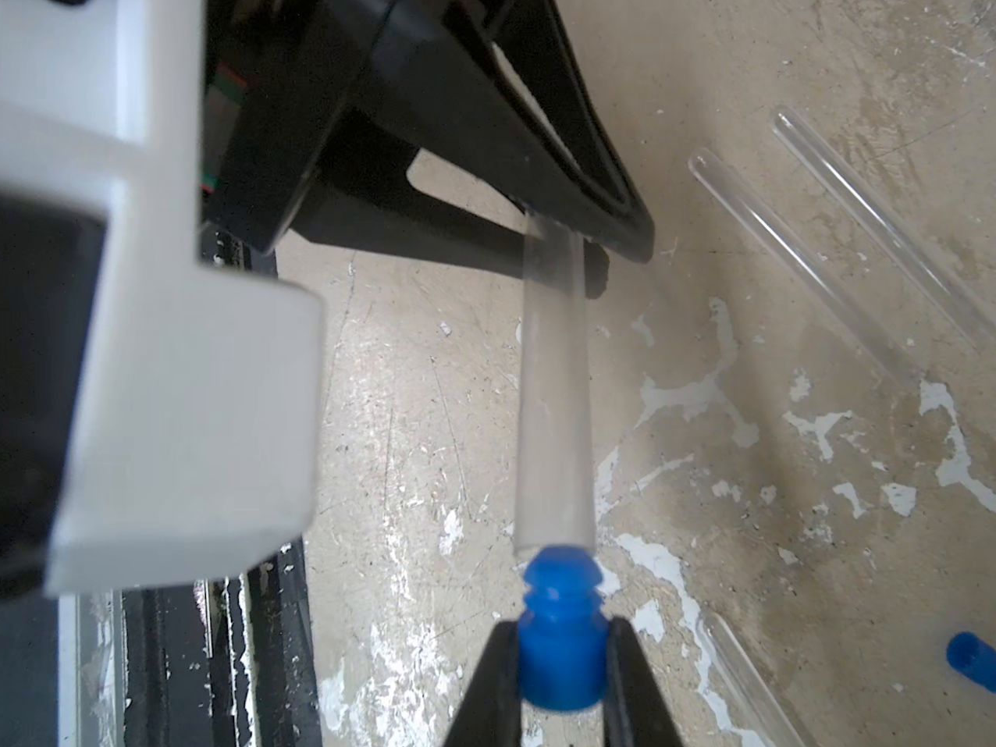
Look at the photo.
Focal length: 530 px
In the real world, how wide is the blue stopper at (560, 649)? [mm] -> 15 mm.
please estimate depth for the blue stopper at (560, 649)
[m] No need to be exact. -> 0.08 m.
